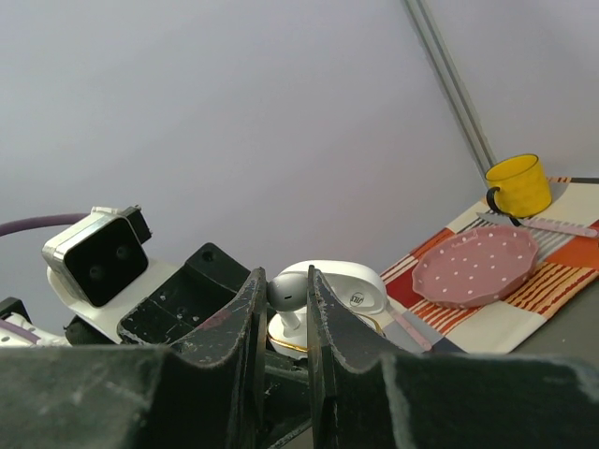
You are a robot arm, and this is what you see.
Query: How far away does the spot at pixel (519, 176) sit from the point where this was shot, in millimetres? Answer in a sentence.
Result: The camera is separated from the spot at pixel (519, 176) by 606mm.
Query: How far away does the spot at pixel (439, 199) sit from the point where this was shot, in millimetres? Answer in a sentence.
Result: The camera is separated from the spot at pixel (439, 199) by 811mm.
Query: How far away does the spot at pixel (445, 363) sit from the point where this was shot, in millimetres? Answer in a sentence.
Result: The camera is separated from the spot at pixel (445, 363) by 33mm.
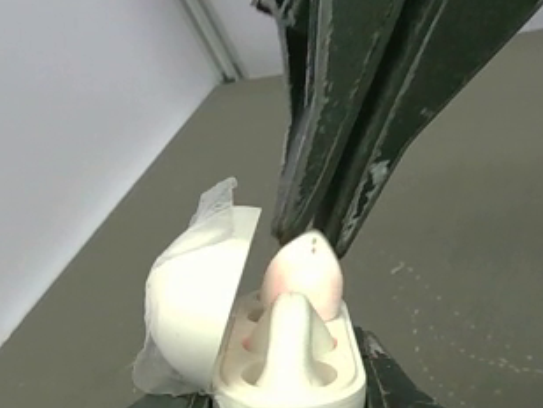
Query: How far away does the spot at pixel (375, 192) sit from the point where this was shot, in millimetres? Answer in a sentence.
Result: The camera is separated from the spot at pixel (375, 192) by 141mm.
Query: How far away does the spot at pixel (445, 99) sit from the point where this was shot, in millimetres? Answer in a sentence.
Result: The camera is separated from the spot at pixel (445, 99) by 142mm.
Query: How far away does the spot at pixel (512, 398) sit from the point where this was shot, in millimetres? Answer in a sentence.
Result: The camera is separated from the spot at pixel (512, 398) by 383mm.
